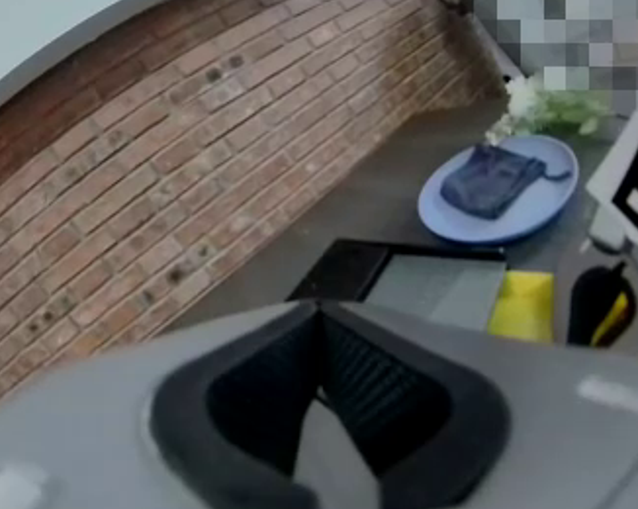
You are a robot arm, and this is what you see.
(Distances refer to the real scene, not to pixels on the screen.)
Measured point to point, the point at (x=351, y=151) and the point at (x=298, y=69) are 29 cm apart.
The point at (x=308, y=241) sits 69 cm from the camera.
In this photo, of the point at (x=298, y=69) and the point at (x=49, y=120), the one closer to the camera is the point at (x=49, y=120).
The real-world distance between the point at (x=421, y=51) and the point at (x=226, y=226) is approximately 91 cm.
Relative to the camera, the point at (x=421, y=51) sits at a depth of 86 cm.
